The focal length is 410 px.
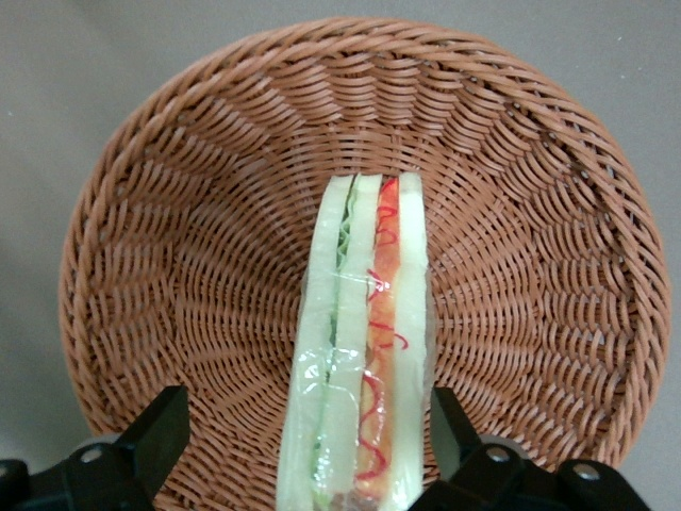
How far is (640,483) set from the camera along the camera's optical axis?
0.27 m

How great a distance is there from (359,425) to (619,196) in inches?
5.78

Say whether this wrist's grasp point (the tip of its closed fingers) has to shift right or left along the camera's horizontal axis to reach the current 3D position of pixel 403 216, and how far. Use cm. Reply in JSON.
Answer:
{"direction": "right", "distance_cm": 3.9}

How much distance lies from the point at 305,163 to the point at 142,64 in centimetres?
10.8

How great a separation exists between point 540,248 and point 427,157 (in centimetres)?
7.9

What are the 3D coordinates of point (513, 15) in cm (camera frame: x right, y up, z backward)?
(8.9, 12.8, -21.4)

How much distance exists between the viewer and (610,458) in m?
0.20

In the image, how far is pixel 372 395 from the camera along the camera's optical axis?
148 millimetres

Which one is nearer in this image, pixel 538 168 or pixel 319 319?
pixel 319 319

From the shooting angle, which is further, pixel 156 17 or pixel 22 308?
pixel 22 308

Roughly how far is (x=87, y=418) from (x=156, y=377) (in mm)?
39

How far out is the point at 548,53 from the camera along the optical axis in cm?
21.7

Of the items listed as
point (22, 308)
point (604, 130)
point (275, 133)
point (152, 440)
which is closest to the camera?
point (152, 440)

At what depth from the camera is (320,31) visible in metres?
0.17

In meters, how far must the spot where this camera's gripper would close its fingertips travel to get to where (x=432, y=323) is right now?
0.06

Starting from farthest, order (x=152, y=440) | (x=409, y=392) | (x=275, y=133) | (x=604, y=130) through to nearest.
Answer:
(x=275, y=133) → (x=604, y=130) → (x=409, y=392) → (x=152, y=440)

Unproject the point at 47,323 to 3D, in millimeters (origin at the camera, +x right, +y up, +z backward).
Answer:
(-192, -40, -265)

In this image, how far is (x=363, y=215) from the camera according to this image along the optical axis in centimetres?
18.7

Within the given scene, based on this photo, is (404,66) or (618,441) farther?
(618,441)

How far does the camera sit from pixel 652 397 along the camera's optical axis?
0.640 feet

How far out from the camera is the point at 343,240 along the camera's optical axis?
0.598ft

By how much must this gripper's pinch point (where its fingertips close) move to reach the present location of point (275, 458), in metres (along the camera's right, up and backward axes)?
(-0.031, -0.072, -0.097)

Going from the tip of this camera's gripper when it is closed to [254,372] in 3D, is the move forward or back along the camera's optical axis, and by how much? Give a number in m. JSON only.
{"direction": "forward", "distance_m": 0.088}

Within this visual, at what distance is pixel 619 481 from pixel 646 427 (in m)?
0.22

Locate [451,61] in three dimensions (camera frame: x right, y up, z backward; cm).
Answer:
(4.5, 8.3, -17.0)

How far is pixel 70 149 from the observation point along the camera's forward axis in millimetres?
240

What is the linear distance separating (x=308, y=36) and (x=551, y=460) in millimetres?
246
